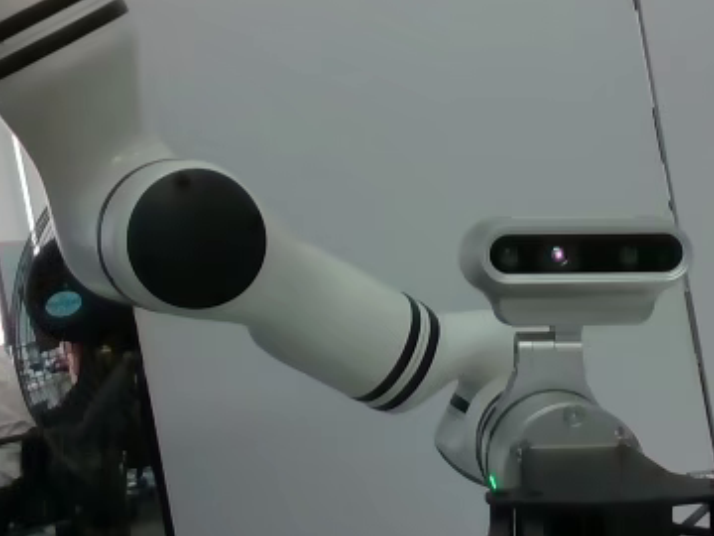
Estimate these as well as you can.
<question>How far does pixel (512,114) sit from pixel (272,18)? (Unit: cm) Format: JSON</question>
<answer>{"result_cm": 18.4}</answer>
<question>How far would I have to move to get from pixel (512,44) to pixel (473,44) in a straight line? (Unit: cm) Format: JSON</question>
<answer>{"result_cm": 2.8}</answer>
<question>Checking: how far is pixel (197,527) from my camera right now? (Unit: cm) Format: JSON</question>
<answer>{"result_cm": 91.2}</answer>
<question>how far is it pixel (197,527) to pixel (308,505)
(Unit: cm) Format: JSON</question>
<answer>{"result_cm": 8.5}</answer>
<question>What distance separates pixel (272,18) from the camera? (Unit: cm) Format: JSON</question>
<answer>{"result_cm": 86.1}</answer>
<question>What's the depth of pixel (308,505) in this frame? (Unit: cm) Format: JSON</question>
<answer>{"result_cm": 89.7}</answer>
